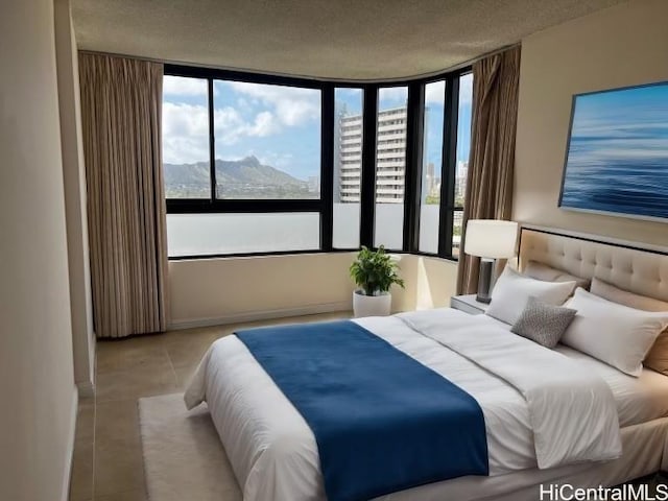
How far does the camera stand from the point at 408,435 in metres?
2.20

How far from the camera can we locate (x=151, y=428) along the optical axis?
3170mm

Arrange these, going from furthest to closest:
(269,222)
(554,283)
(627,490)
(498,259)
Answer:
(269,222) > (498,259) > (554,283) > (627,490)

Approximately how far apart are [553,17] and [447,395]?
2660 mm

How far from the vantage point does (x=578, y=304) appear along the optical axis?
313 cm

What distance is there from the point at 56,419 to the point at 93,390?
4.64 feet

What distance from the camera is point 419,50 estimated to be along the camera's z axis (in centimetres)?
436

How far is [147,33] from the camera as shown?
392cm

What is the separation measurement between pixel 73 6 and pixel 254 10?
45.3 inches

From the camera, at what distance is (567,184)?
369 cm

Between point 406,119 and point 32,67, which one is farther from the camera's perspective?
point 406,119

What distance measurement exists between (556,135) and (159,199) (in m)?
3.40

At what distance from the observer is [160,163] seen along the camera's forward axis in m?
4.78

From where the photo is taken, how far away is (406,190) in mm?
5652

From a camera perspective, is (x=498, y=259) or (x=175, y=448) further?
(x=498, y=259)

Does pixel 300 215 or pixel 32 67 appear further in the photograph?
pixel 300 215

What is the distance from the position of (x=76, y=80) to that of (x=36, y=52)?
1.70 meters

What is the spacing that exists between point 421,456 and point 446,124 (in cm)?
372

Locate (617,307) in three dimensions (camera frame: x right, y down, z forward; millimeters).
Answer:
(1596, 320, 2943)

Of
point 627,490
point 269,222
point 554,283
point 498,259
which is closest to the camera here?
point 627,490

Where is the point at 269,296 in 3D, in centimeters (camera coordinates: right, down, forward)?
(-68, 49, 552)

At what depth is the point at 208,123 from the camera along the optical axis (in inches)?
202

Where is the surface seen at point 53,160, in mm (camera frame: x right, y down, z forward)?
(-1436, -462, 2678)
